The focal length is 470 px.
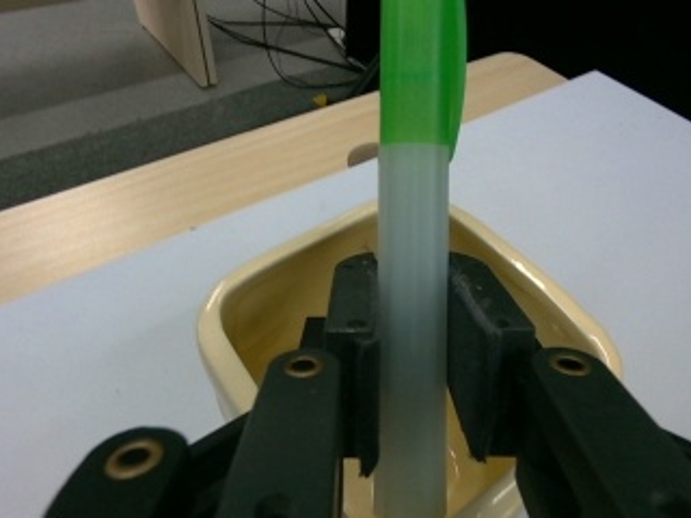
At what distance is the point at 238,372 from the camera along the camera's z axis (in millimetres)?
103

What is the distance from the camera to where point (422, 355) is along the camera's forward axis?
0.086 meters

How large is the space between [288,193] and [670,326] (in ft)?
0.786

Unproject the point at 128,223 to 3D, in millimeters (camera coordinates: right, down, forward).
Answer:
(-142, -23, 314)

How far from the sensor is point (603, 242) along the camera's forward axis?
0.955ft

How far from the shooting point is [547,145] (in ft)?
1.167

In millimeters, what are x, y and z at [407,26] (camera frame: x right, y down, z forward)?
(11, -43, 86)

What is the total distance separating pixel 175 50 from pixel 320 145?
1.660 m

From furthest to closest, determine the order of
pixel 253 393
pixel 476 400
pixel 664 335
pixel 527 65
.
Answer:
pixel 527 65 > pixel 664 335 > pixel 253 393 > pixel 476 400

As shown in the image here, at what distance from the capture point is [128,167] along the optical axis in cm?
140.3

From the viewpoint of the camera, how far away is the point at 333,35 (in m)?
1.972

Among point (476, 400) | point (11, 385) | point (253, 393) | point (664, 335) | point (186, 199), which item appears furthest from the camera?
point (186, 199)

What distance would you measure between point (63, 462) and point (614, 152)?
0.398m

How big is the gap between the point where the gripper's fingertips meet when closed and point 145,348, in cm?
16.7

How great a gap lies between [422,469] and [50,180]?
1540 millimetres

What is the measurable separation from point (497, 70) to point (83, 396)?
454mm

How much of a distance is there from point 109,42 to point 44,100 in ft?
1.441

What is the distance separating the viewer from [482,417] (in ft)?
0.243

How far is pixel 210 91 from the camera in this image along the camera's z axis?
1.688 m

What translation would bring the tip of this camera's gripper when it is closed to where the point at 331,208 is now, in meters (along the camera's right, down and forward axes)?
(-0.024, -0.040, 0.188)

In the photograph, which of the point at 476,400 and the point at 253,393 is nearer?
the point at 476,400

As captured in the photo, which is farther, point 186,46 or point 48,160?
point 186,46

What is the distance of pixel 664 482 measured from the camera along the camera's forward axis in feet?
0.150

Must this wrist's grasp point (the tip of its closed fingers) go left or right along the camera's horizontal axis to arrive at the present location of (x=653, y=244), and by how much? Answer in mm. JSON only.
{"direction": "right", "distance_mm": 183}

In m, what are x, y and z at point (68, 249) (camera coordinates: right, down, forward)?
(-0.171, -0.006, 0.297)

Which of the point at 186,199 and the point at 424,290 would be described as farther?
the point at 186,199

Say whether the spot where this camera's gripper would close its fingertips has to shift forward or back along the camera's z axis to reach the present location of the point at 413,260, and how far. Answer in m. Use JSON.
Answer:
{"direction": "back", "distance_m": 0.025}
